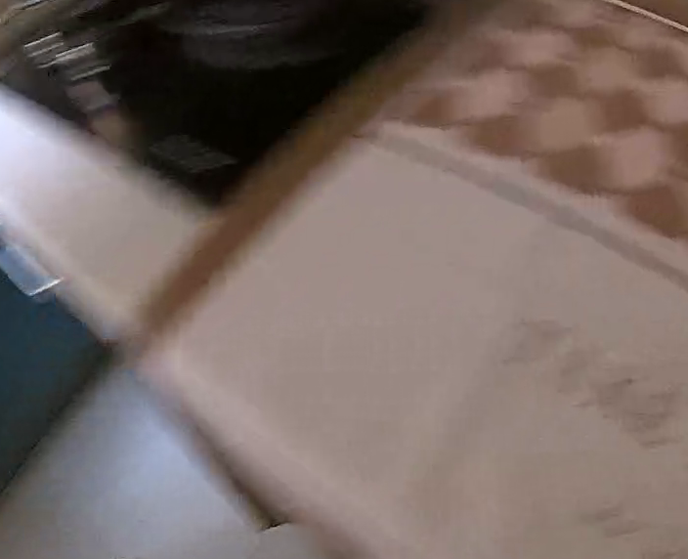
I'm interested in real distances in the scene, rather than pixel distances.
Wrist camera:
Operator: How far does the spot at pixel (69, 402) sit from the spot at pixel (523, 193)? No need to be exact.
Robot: roughly 124 cm
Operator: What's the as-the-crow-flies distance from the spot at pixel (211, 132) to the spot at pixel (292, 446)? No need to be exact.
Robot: Straight line: 27 cm.
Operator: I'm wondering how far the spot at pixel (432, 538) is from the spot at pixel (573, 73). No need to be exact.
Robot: Looks like 37 cm.
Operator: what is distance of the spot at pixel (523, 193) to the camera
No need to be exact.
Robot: It's 37 cm away.
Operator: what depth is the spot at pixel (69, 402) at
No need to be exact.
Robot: About 128 cm from the camera.
